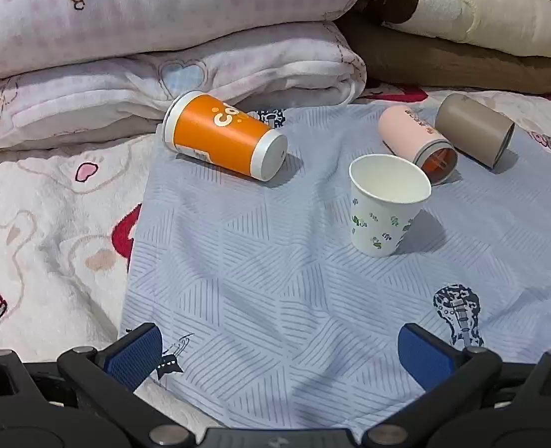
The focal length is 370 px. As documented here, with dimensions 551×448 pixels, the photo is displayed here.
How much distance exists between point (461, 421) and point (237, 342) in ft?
0.835

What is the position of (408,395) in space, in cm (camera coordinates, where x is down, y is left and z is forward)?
(13.5, -10.6, 26.0)

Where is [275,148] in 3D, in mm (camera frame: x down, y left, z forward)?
(-84, 1, 413)

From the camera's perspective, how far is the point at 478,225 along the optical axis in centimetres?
39.2

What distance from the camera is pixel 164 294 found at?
1.099 feet

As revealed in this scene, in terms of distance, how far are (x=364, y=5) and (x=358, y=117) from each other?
283 mm

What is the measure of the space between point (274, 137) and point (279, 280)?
0.529ft

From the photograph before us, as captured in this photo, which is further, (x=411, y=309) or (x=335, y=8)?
(x=335, y=8)

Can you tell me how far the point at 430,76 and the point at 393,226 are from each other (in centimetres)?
48.5

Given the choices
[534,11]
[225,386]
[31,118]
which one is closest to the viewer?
[225,386]

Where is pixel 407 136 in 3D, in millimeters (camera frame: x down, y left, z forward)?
(-108, -161, 428)

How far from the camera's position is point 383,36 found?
24.37 inches

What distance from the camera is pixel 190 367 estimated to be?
284 mm

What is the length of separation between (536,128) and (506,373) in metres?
0.756

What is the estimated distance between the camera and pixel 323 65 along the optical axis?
0.504m

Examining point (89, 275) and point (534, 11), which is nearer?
point (89, 275)

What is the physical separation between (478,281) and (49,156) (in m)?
0.603

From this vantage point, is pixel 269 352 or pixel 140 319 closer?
pixel 269 352

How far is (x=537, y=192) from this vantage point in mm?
440

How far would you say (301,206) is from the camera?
40.6 cm

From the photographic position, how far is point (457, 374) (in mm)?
78

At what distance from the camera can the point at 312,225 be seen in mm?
378

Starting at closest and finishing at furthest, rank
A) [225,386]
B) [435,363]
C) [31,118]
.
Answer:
[435,363]
[225,386]
[31,118]
